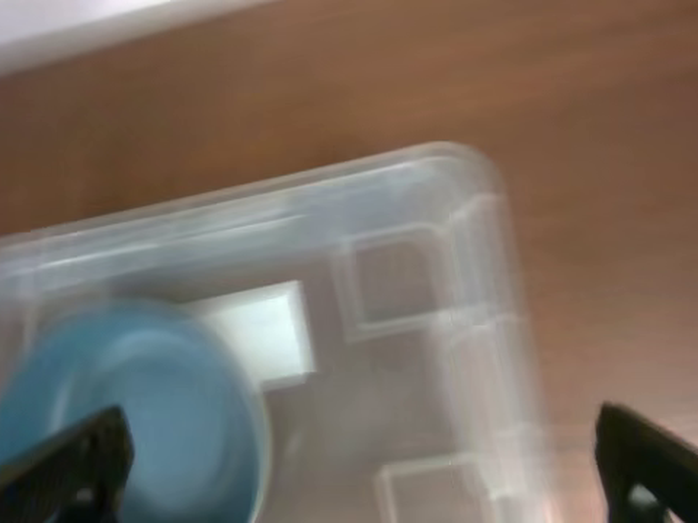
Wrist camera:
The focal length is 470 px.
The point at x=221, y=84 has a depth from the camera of 403 millimeters.
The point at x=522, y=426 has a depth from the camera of 341 millimeters.
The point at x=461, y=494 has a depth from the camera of 344 millimeters.
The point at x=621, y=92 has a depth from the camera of 350 millimeters.
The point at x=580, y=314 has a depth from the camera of 341 millimeters.
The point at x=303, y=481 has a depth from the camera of 362 millimeters.
